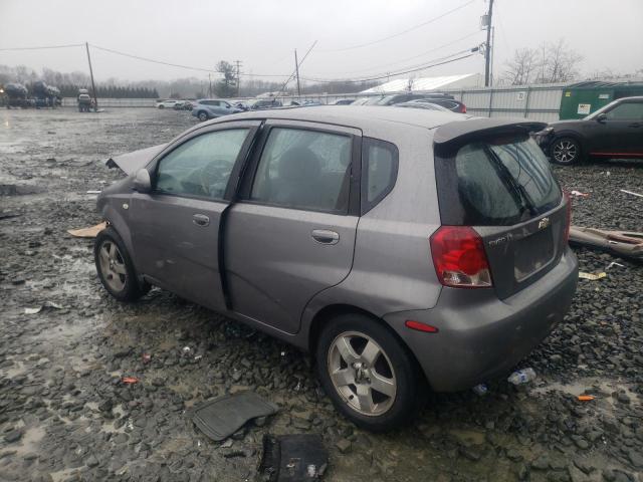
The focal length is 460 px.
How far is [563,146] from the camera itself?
11.2m

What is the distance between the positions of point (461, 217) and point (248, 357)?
6.40ft

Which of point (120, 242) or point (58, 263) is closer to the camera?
point (120, 242)

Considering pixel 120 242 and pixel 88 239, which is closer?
pixel 120 242

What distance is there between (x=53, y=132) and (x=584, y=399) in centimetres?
2619

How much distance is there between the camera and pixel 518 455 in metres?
2.45

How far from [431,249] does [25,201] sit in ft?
27.8

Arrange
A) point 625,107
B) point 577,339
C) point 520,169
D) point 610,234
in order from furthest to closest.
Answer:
point 625,107
point 610,234
point 577,339
point 520,169

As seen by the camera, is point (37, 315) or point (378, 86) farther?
point (378, 86)

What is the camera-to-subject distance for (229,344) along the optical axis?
141 inches

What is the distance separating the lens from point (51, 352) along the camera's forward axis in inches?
137

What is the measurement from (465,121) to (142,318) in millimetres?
3060

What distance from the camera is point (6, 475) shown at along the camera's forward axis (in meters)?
2.34

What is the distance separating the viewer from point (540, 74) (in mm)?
50875

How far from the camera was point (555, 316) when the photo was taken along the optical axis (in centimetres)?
268

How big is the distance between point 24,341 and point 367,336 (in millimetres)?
2831

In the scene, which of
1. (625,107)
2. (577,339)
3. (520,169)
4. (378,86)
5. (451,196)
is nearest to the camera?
(451,196)

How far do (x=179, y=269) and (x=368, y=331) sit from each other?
1.71 m

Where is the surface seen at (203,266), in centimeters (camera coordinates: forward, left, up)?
(328, 83, -18)

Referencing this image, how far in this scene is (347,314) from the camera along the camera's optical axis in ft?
8.39

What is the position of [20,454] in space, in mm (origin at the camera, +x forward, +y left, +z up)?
(2479, 1607, -1140)

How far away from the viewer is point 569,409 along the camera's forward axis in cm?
278

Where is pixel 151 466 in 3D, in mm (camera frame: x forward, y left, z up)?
(2402, 881, -1167)
